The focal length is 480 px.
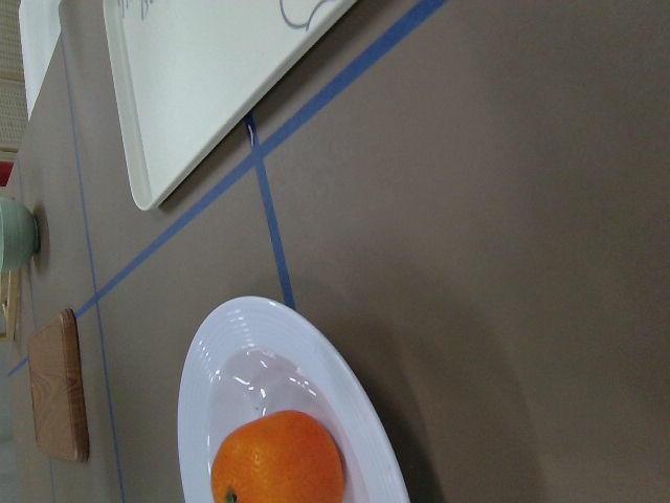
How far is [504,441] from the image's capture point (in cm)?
20.0

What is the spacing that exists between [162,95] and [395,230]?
0.296 metres

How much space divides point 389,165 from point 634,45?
0.367 ft

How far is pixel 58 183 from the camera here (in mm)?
737

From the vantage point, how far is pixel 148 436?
502 millimetres

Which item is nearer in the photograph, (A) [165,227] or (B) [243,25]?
(B) [243,25]

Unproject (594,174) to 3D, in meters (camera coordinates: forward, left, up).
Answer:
(0.171, -0.091, 0.027)

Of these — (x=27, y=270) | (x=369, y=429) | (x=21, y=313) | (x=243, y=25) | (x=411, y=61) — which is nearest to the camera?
(x=369, y=429)

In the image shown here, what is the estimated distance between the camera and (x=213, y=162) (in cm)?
37.4

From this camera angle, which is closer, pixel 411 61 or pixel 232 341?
pixel 411 61

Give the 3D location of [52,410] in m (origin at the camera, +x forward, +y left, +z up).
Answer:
(0.756, 0.444, -0.251)

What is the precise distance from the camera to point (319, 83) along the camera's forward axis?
27.7 cm

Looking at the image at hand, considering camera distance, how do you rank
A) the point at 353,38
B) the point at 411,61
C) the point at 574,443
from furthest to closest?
1. the point at 353,38
2. the point at 411,61
3. the point at 574,443

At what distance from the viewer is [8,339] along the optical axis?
1.094 metres

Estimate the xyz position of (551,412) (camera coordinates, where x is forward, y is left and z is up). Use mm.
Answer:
(185, -82, -62)

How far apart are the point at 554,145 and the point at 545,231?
0.105 feet

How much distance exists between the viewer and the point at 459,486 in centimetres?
21.7

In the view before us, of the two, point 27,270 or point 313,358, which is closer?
point 313,358

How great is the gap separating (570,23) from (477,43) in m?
0.038

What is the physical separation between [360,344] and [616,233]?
0.138m

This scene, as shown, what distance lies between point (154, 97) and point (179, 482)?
0.357m

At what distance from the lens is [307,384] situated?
27.0cm

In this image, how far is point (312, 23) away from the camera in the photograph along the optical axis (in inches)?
10.91
